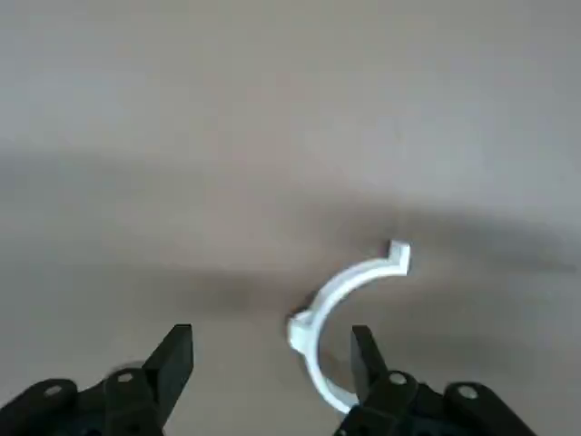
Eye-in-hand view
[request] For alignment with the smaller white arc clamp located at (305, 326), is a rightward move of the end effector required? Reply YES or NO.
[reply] YES
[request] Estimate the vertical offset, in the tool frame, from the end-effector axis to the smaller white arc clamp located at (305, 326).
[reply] down by 3.8 cm
